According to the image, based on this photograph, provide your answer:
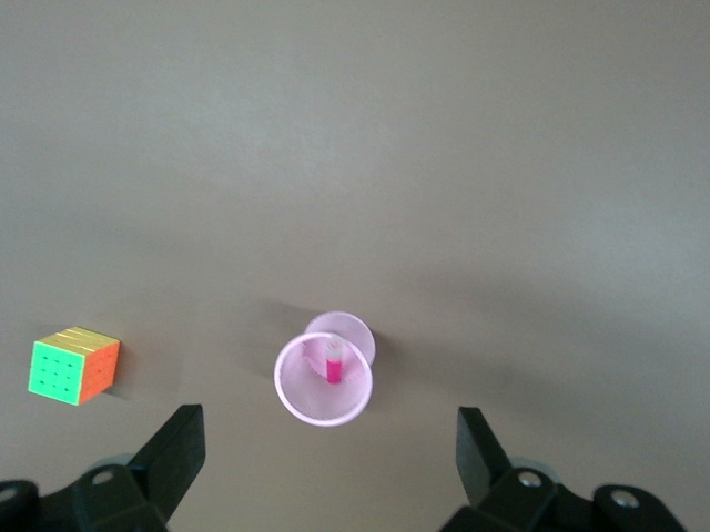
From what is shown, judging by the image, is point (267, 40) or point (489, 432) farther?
point (267, 40)

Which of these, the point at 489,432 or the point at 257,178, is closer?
the point at 489,432

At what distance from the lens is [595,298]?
45.3 cm

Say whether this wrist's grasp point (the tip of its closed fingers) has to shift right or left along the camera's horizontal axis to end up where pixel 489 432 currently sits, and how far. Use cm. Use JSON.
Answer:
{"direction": "right", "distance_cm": 5.0}

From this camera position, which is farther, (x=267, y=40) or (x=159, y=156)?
(x=159, y=156)

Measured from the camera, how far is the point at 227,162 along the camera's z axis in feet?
1.55

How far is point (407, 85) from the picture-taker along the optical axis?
1.451 ft

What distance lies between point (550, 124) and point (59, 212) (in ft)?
1.82

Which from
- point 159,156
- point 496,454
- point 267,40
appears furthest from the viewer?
point 159,156

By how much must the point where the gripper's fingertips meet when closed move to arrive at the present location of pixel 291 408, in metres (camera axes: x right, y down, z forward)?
(-0.053, 0.067, 0.240)

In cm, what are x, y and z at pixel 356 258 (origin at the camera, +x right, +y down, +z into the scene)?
(-0.2, -1.3, 47.2)

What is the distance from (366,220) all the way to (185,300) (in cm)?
23.0

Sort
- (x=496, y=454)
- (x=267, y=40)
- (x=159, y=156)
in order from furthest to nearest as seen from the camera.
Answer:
(x=159, y=156) → (x=267, y=40) → (x=496, y=454)

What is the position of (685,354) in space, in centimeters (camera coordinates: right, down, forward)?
(34.7, 8.8, 45.2)

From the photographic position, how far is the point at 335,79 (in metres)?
0.45

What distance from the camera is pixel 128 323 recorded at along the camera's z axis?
510 mm

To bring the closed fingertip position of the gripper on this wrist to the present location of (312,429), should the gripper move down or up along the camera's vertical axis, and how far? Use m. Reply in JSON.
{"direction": "down", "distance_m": 0.125}

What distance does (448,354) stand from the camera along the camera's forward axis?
0.48 metres

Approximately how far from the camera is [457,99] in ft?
1.44

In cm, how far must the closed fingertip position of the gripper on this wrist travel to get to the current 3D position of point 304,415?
25.5

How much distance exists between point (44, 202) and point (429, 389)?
1.628 ft

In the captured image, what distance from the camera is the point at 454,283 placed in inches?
18.32

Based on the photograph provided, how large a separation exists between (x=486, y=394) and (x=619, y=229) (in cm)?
22.3

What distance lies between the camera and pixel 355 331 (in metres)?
0.45

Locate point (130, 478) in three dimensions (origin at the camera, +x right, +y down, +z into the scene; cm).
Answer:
(-5.7, 5.2, 10.6)

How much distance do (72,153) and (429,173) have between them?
0.40 meters

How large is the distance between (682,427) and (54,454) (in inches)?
29.40
